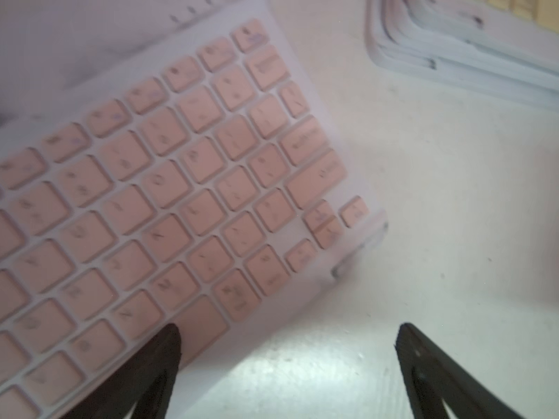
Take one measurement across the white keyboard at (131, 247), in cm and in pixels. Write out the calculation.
True size: about 12.7 cm
Edge pixels: (53, 103), (207, 388)
Size in pixels = sqrt((207 - 53)^2 + (388 - 103)^2) = 324 px
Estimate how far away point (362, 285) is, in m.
0.122
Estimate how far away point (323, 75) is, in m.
0.117
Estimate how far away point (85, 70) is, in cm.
9.3
